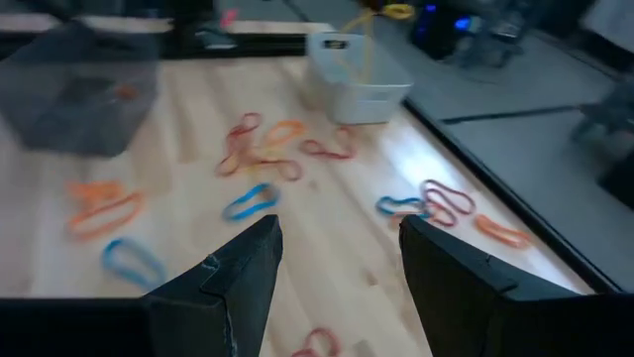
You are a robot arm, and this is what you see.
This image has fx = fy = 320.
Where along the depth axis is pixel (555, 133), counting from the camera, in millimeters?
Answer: Around 2613 mm
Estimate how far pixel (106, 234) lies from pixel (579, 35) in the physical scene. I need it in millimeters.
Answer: Around 5254 mm
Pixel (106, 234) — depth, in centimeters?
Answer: Around 33.1 cm
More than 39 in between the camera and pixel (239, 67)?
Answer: No
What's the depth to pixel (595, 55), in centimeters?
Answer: Around 383.0 cm
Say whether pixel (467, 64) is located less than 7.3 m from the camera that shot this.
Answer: Yes
